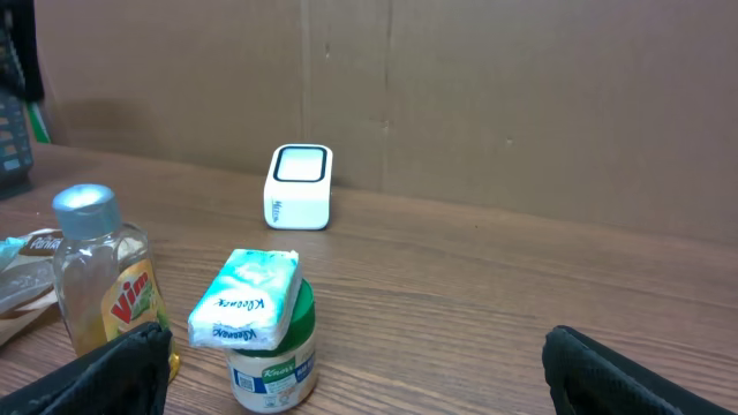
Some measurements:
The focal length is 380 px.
Q: If someone wants to set a spoon beside the green lid on the same side as the gripper, which side, right or left, in the camera's view should they use?
A: right
Q: Which direction, left or right, would the green lid travel in this view if relocated to the gripper's other side?
A: right
Q: For an observer opposite the camera and looking at it, does the teal-and-white soft packet at (242, 312) appear to the left of the bottle at (108, 294)?
A: yes
Q: Which way should the gripper move sideways to back away from the jar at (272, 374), right or left, from the camera's view?
A: right
Q: In which direction, left or right, would the teal-and-white soft packet at (242, 312) travel across the frame if it were brought toward the middle?
A: right
Q: Measuring x from the photo's centre, increasing to the left, is the bottle at (108, 294)'s horizontal error positive or negative?
A: positive
